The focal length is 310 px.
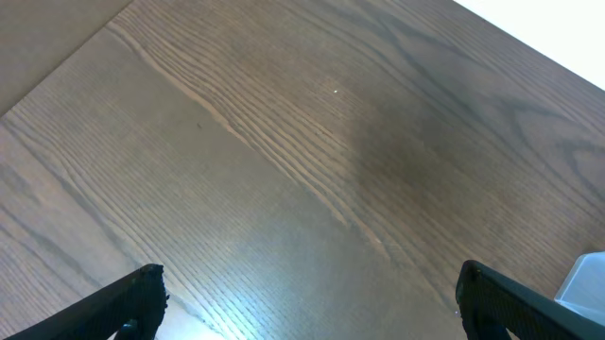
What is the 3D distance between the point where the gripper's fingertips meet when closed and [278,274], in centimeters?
27.3

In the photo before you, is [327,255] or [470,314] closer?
[470,314]

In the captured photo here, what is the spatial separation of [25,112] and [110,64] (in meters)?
0.12

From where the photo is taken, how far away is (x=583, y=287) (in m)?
0.34

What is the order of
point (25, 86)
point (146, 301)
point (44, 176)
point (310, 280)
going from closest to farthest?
point (146, 301) < point (310, 280) < point (44, 176) < point (25, 86)

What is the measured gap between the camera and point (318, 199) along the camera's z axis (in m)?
0.37

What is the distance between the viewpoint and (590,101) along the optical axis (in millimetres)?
401

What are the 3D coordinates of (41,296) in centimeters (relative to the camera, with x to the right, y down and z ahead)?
(-30.3, 14.5, 34.9)

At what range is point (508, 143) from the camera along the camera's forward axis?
389 mm

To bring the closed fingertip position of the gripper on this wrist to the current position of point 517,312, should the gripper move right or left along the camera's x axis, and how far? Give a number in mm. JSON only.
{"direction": "right", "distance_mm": 49}

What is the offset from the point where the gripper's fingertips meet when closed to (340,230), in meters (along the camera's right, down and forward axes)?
(0.044, 0.038, 0.269)

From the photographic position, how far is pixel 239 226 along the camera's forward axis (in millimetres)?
367

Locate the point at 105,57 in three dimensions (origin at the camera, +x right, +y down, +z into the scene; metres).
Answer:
(-0.279, -0.159, 0.426)

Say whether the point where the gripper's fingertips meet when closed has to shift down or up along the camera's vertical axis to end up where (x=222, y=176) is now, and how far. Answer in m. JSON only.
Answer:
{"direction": "up", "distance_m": 0.027}

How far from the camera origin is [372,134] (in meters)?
0.39

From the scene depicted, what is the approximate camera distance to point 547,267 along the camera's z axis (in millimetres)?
351

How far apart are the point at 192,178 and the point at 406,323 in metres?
0.30

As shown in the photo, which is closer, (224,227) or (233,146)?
(224,227)

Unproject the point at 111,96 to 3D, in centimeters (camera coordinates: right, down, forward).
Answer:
(-26.1, -9.9, 41.1)

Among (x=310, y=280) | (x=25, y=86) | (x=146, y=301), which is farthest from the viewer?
(x=25, y=86)

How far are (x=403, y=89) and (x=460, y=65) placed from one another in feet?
0.29

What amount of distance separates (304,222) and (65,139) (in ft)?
1.08

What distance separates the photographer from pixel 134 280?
0.08m

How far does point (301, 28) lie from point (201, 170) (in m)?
0.24

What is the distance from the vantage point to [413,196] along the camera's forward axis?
373 mm

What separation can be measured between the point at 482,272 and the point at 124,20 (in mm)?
535

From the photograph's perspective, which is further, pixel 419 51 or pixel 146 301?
pixel 419 51
